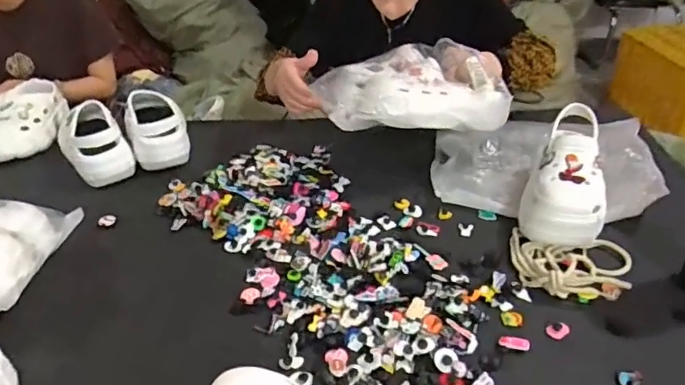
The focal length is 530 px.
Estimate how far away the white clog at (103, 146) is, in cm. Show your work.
Endpoints: (74, 107), (116, 182)
Actual span ≈ 16.3 cm
Apparent span = √((116 − 74)² + (182 − 107)²) = 86 px
Depth = focal length × actual span / apparent span = 530 × 16.3 / 86 = 100.5 cm
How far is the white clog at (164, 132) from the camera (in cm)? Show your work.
Endpoints: (153, 90), (153, 171)
Actual span ≈ 15.8 cm
Apparent span = 171 − 90 = 81 px
Depth = focal length × actual span / apparent span = 530 × 15.8 / 81 = 103.4 cm
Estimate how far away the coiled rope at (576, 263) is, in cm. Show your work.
Endpoints: (509, 250), (631, 267)
Actual span ≈ 16.3 cm
Apparent span = √((631 − 509)² + (267 − 250)²) = 123 px
Depth = focal length × actual span / apparent span = 530 × 16.3 / 123 = 70.2 cm
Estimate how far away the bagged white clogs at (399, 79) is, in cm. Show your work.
Endpoints: (310, 87), (505, 86)
Actual span ≈ 33.1 cm
Apparent span = √((505 − 310)² + (87 − 86)²) = 195 px
Depth = focal length × actual span / apparent span = 530 × 33.1 / 195 = 90.0 cm
